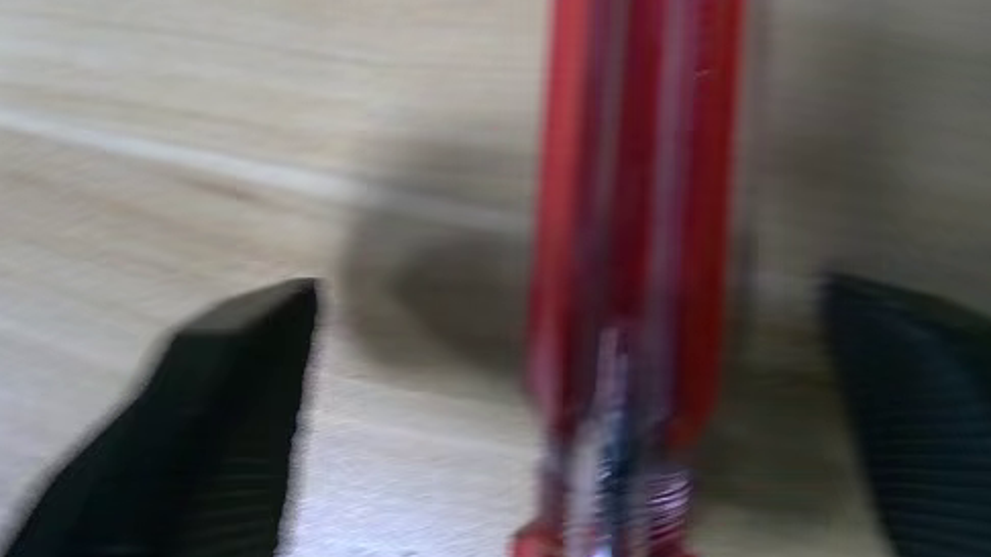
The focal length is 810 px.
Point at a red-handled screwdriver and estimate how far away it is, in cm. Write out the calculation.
Pixel: (637, 209)
Edge pixels: (530, 292), (724, 306)
Span in pixels = sqrt((724 - 530)^2 + (306 - 292)^2) = 195 px
Real span ≈ 2.3 cm
Distance from the camera = focal length * real span / span in pixels = 810 * 2.3 / 195 = 9.6 cm
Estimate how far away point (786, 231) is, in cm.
10.4
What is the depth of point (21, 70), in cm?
12.7
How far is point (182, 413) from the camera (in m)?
0.070
